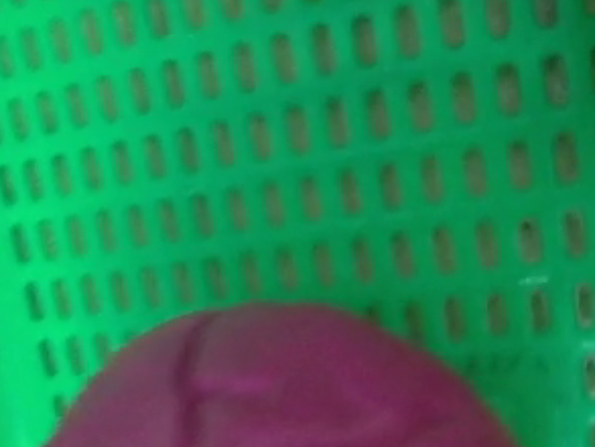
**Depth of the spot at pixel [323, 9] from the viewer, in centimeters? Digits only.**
13.0

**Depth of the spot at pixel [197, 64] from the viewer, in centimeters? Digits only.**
13.7

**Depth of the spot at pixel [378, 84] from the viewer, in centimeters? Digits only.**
13.0

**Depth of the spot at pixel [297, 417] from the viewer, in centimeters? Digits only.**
9.4

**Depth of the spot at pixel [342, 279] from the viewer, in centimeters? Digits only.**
13.8

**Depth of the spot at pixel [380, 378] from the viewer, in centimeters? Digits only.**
9.9

